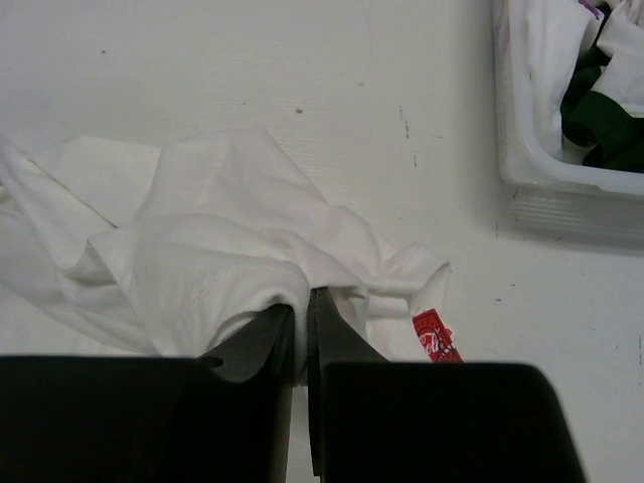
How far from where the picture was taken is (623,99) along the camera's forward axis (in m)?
0.30

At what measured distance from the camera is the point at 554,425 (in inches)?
1.20

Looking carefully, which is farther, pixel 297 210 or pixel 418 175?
pixel 418 175

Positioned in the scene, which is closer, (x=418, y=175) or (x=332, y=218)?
(x=332, y=218)

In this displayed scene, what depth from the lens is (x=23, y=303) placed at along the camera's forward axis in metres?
0.33

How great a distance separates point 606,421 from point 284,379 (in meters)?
0.39

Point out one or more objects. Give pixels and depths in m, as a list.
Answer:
- red label (436, 337): 0.342 m

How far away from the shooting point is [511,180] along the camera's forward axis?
376mm

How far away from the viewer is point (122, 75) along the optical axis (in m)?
0.39

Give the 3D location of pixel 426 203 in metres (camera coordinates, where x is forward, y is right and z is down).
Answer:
(0.385, 0.101, -0.043)

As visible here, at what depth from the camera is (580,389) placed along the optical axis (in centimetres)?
35.4

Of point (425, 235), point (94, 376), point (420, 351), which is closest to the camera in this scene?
point (94, 376)

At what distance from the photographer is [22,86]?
14.92 inches

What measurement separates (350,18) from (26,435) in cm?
48.3

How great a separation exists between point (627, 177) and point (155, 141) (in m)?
0.40

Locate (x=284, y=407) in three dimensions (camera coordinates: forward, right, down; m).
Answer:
(0.099, -0.010, 0.040)

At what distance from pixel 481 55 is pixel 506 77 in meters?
0.10

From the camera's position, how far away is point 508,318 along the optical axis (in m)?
0.36
